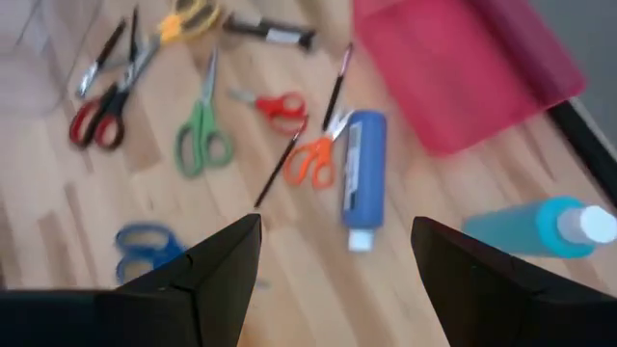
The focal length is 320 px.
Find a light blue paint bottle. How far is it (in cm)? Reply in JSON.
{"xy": [557, 227], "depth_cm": 24.7}
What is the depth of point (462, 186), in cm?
40.4
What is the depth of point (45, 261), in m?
0.390
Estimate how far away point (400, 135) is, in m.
0.423
